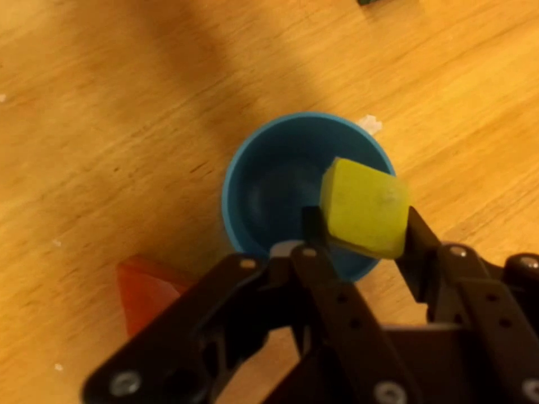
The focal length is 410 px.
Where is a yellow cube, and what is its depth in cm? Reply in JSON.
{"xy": [364, 194], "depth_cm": 15.3}
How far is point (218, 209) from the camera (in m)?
0.267
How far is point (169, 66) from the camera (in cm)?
26.4
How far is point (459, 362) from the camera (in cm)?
8.6
